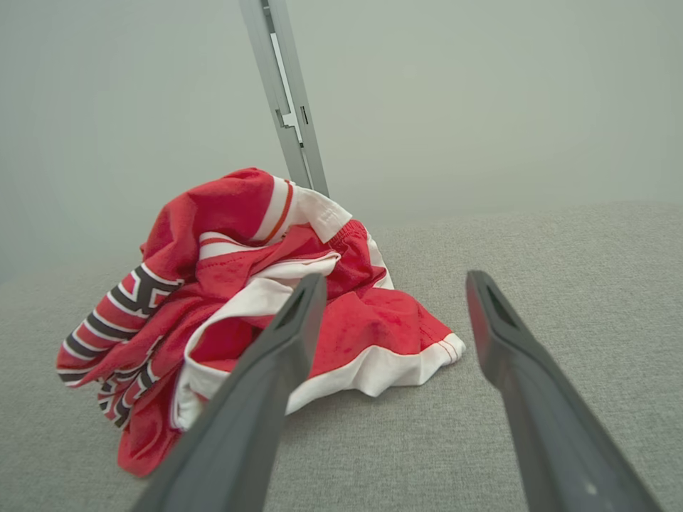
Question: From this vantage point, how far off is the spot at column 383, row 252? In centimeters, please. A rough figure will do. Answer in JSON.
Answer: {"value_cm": 39}

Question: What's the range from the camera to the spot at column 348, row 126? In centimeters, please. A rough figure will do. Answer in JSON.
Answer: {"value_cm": 71}

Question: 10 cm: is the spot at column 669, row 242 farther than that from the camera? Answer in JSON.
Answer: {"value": true}

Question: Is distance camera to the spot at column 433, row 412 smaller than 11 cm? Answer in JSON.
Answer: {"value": false}

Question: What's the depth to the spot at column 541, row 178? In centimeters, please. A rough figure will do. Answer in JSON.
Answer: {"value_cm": 69}

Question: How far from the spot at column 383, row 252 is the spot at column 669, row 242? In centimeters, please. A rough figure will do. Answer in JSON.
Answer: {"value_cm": 29}

